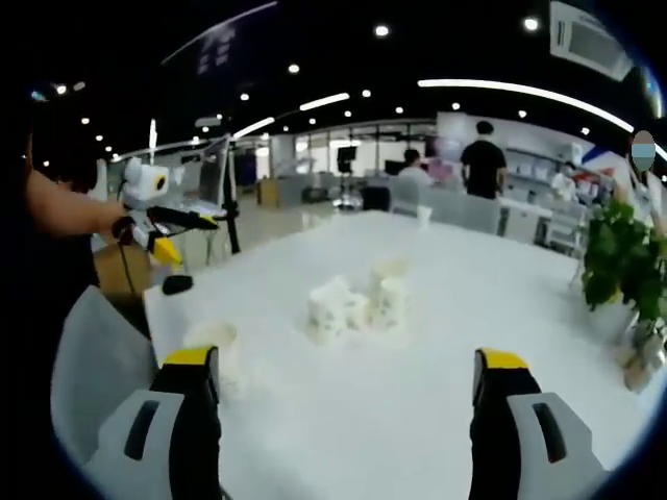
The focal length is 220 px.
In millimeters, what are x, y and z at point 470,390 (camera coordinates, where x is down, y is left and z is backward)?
(203, -188, -238)

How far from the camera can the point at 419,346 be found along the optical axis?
0.339m

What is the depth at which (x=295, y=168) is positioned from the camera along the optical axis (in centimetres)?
628.4

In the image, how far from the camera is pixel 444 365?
294 millimetres

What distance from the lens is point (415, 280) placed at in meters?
0.559

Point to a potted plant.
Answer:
[620,260]

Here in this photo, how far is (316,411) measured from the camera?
22.8cm

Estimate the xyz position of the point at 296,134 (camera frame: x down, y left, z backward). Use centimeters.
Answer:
(-370.9, 145.7, -622.3)

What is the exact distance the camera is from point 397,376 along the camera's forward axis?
284 mm

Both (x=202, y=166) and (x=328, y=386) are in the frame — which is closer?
(x=328, y=386)

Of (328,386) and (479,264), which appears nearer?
(328,386)

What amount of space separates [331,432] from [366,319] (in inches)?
9.12

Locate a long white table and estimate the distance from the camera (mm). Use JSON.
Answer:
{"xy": [501, 313], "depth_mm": 398}

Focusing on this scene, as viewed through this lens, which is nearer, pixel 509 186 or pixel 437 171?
pixel 437 171

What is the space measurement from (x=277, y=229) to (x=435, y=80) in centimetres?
414.6

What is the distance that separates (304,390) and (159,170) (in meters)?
0.434

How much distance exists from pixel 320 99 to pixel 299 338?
17.548 ft

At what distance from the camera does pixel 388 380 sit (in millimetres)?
277

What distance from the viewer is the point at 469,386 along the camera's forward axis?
0.243 m
